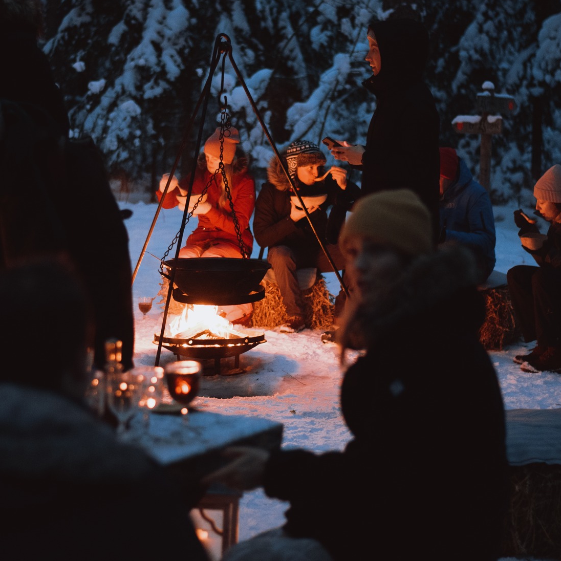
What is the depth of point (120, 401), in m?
2.598
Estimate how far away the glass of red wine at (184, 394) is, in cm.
287.5
